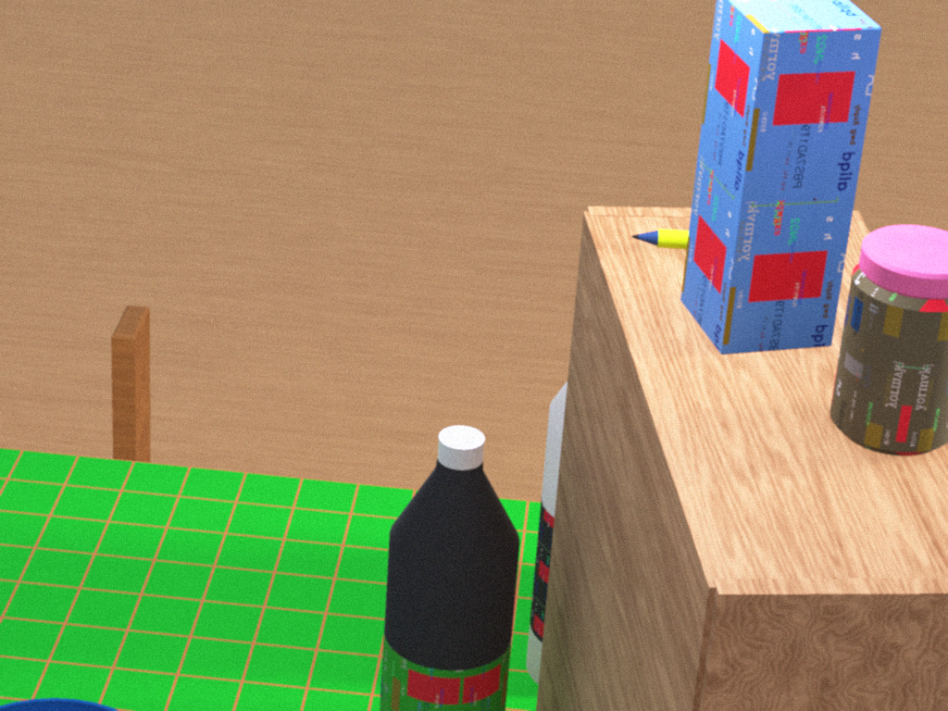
real distance the box at <778, 171> to the bottle at <450, 589> (meters): 0.38
the box at <778, 171> range from camera (meters): 1.27
viewer distance to the spot at <737, 516> (meters): 1.17
the spot at <390, 266> / the jar at <895, 344> distance (meters): 3.10
